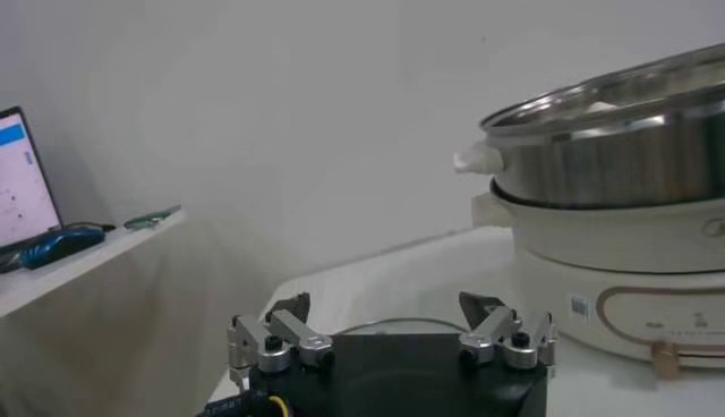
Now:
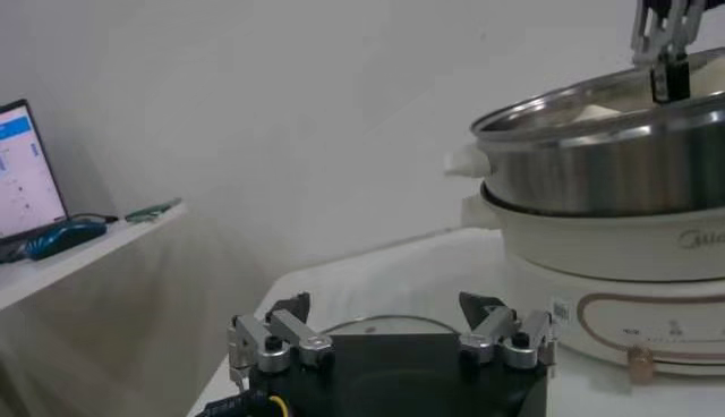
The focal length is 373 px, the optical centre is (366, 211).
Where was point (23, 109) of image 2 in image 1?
[17, 116]
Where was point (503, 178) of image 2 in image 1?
[516, 173]
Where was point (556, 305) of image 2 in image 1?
[574, 301]
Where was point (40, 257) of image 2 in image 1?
[35, 266]
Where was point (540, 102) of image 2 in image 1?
[547, 100]
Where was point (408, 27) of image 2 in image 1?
[408, 28]
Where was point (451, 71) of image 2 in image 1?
[451, 72]
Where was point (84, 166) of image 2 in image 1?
[80, 173]
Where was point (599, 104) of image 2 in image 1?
[605, 101]
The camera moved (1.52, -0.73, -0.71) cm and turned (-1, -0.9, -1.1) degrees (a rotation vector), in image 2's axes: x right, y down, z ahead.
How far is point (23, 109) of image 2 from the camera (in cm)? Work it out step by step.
Same point in image 1: (17, 116)
Lens distortion: small
Corrected for the turn = (17, 116) rotated by (1, 0.9, 1.1) degrees = (28, 104)
Shift in x = 28 - 23 = 5 px, too small to triangulate
Depth ≈ 69.1 cm
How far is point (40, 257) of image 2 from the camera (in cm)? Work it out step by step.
Same point in image 1: (35, 266)
Lens distortion: small
Corrected for the turn = (35, 266) rotated by (1, 0.9, 1.1) degrees = (45, 252)
Shift in x = 45 - 40 = 5 px, too small to triangulate
Depth ≈ 49.6 cm
